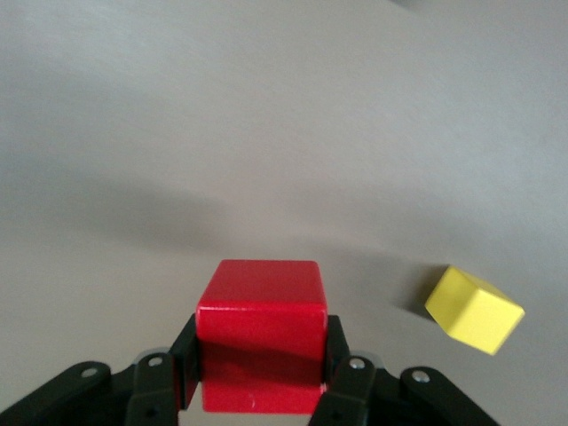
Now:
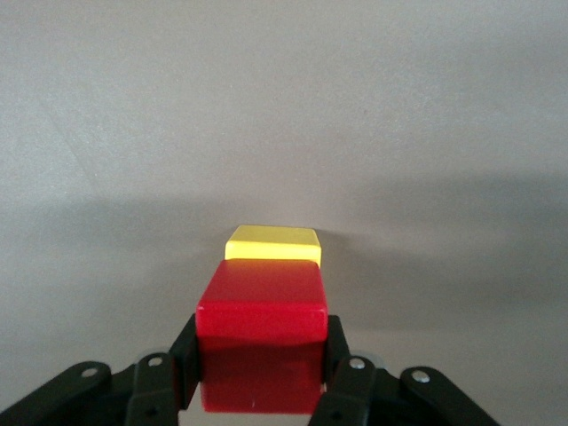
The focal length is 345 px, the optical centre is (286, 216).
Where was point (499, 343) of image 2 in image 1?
[555, 388]
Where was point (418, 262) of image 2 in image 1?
[538, 326]
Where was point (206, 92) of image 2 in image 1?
[478, 177]
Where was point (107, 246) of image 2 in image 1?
[359, 246]
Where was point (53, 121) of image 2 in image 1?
[370, 151]
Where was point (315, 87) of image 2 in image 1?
[542, 202]
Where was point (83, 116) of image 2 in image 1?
[392, 157]
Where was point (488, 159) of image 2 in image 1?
out of view
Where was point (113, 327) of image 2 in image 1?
[333, 299]
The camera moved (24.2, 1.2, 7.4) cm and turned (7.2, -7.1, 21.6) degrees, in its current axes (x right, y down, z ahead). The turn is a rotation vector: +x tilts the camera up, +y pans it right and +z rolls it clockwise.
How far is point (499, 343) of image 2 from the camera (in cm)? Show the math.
In image 1: (555, 388)
Lens distortion: small
Without the rotation = (555, 388) rotated by (-7.2, 7.1, -21.6) degrees = (716, 326)
Parallax in x = 716 − 499 = 217 px
Pixels from centre = 716 − 286 = 430 px
Depth = (focal length × move right − pixels from centre × move ahead) / parallax = (345 × 24.2 − 430 × 7.4) / 217 = (8349 − 3182) / 217 = 5167 / 217 = 23.8 cm
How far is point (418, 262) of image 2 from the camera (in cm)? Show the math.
In image 1: (538, 326)
Lens distortion: small
Without the rotation = (538, 326) rotated by (-7.2, 7.1, -21.6) degrees = (657, 264)
Parallax in x = 657 − 418 = 239 px
Pixels from centre = 657 − 286 = 371 px
Depth = (focal length × move right − pixels from centre × move ahead) / parallax = (345 × 24.2 − 371 × 7.4) / 239 = (8349 − 2745.4) / 239 = 5603.6 / 239 = 23.4 cm
